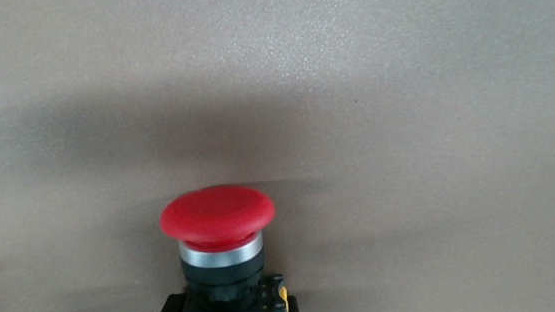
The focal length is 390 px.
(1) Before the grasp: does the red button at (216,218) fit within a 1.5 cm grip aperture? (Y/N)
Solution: N
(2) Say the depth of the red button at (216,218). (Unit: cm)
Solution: Maybe 12.7 cm.
